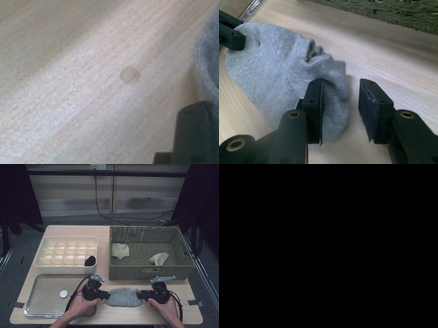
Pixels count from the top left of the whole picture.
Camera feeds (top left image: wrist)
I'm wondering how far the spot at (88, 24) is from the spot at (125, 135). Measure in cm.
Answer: Approx. 3.9 centimetres
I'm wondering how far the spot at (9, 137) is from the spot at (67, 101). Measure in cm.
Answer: Approx. 1.9 centimetres
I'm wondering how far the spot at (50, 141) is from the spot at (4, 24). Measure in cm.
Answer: Approx. 3.9 centimetres
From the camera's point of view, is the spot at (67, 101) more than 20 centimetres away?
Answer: No
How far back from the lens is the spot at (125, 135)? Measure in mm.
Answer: Approx. 112 millimetres
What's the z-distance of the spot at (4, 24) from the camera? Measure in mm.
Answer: Approx. 123 millimetres
